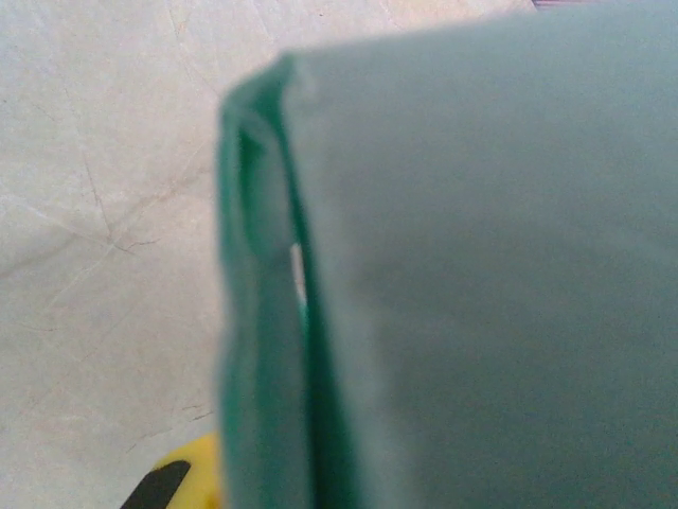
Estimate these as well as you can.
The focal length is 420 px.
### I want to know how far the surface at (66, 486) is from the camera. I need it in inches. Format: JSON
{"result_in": 4.7}

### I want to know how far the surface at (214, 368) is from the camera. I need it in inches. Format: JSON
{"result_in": 6.2}

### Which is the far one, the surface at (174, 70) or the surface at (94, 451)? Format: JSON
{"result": "surface at (174, 70)"}

